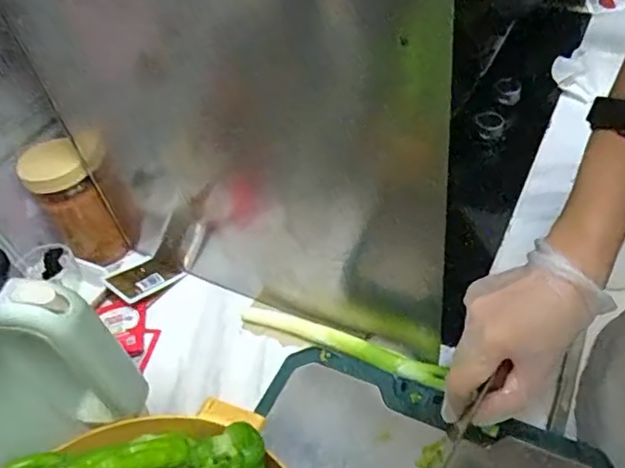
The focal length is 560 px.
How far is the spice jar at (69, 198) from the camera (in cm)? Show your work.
Opposite edges: (50, 139), (113, 263)
Actual size ~ 16.0 cm
Apparent size = sqrt((113 - 50)**2 + (263 - 139)**2) = 139 px
Distance from the camera = focal length * actual size / apparent size = 560 * 16.0 / 139 = 64.5 cm
